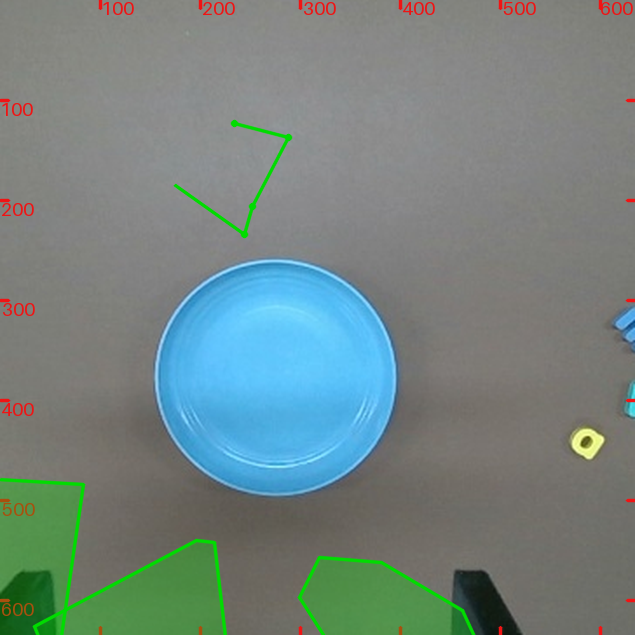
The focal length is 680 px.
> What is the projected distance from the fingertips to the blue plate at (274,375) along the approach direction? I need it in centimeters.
41 cm
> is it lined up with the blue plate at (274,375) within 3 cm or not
yes
